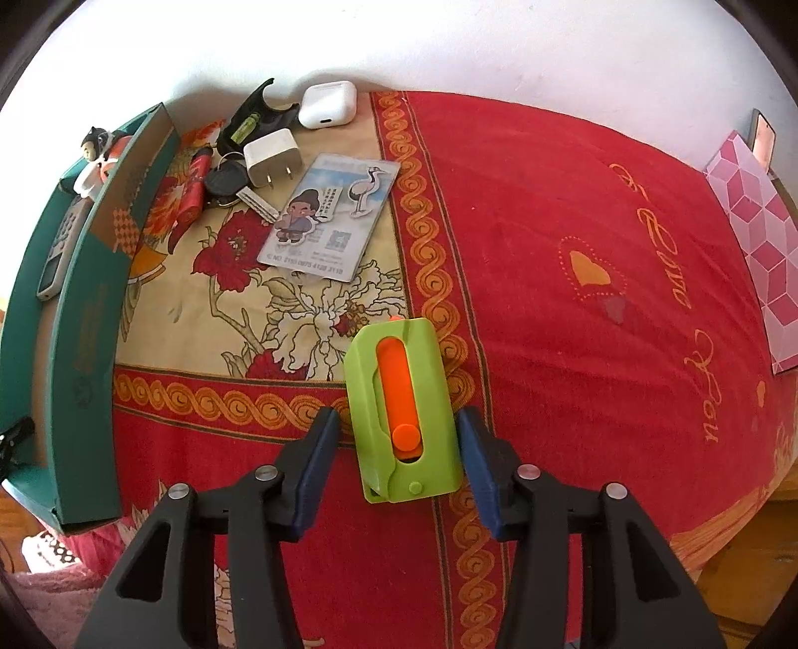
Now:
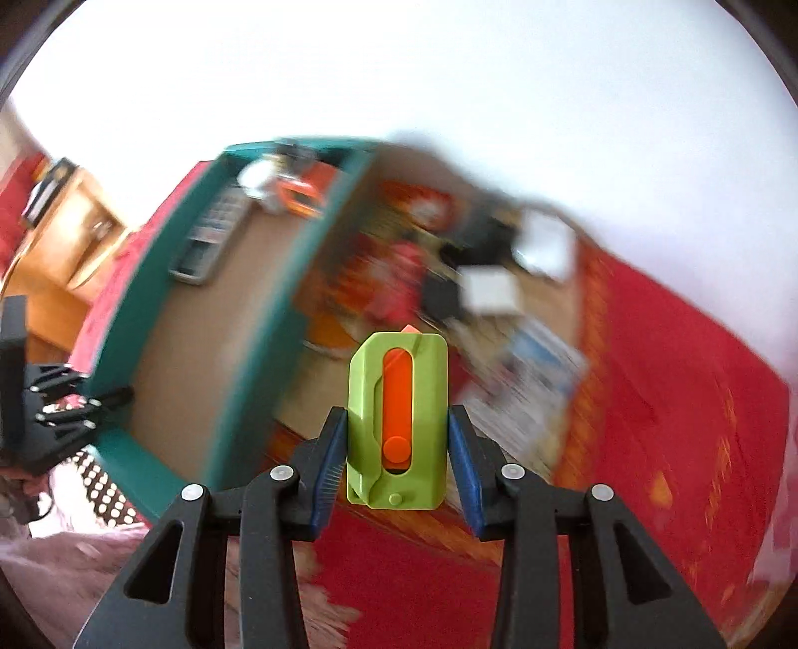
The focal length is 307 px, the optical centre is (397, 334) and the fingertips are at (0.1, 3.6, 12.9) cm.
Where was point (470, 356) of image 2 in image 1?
[264, 210]
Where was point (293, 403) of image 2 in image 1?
[122, 338]
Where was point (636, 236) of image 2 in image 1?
[420, 61]
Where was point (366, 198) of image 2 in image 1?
[167, 150]
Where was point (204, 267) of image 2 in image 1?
[58, 274]
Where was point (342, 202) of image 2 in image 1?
[133, 152]
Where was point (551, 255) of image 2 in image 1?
[328, 104]
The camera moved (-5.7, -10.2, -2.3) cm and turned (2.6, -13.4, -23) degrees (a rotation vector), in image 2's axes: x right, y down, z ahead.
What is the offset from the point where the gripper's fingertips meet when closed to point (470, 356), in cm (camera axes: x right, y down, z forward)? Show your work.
Same point in image 1: (264, 210)
Lens distortion: too large to triangulate
Estimated depth ~ 20.3 cm
Right of the camera = (x - centre x) * depth / focal length = (470 - 397) * 20.3 / 307 = 4.8 cm
Down from the camera = (y - centre y) * depth / focal length = (356 - 334) * 20.3 / 307 = 1.5 cm
Offset = (right, down, depth) - fingertips = (4.8, 1.5, 20.3) - (0.1, 3.6, 12.9) = (4.7, -2.1, 7.4) cm
Between the fingers? no
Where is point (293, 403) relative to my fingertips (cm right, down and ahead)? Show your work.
Same point in image 1: (122, 338)
Lens distortion: too large to triangulate
Estimated depth ~ 19.7 cm
Right of the camera ~ -7.1 cm
Down from the camera ~ 4.7 cm
Offset = (right, down, depth) - fingertips = (-7.1, 4.7, 19.7) - (0.1, 3.6, 12.9) = (-7.2, 1.1, 6.8) cm
Between the fingers? no
